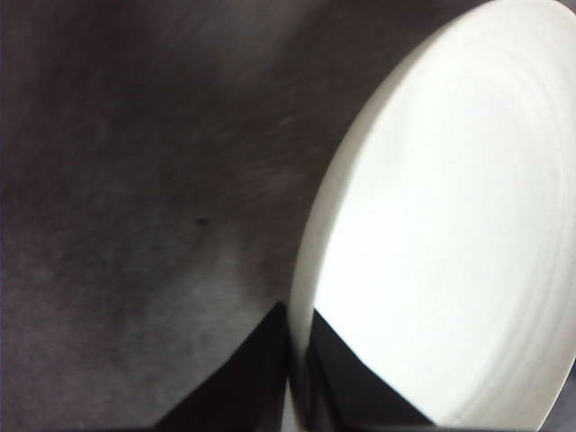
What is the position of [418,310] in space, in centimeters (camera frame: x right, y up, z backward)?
(4.7, -3.6, -15.5)

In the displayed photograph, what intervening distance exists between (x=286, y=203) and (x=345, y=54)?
0.06m

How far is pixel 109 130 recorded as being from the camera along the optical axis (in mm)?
123

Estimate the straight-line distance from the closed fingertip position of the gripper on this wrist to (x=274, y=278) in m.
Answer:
0.04

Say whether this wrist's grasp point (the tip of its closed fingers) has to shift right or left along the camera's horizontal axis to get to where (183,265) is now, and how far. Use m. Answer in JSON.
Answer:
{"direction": "left", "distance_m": 0.040}

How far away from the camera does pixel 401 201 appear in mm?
134

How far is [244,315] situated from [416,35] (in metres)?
0.14

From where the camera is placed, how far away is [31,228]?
0.392ft

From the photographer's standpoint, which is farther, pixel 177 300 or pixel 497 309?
pixel 497 309

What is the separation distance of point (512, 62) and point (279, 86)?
0.269 feet

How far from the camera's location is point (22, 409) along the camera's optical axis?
12.9cm

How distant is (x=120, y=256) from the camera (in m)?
0.13

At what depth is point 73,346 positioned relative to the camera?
132mm

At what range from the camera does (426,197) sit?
141mm

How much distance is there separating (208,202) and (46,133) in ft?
0.17

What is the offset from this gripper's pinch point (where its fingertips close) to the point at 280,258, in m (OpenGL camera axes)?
(-0.007, 0.013, -0.040)

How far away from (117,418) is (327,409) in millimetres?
103

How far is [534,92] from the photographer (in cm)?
16.4

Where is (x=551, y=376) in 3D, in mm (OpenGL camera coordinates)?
(132, -82, -211)

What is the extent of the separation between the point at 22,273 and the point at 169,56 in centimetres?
7.9

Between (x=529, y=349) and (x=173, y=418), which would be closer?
(x=173, y=418)

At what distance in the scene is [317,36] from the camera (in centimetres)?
15.0

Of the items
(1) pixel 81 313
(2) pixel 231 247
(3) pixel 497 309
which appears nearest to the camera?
(1) pixel 81 313

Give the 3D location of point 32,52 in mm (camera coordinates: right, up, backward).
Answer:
(-71, 44, -110)

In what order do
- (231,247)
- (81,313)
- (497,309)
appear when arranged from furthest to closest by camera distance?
(497,309), (231,247), (81,313)

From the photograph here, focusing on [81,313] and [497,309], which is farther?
[497,309]

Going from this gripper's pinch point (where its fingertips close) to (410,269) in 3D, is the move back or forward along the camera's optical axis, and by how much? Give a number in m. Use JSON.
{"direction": "forward", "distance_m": 0.022}
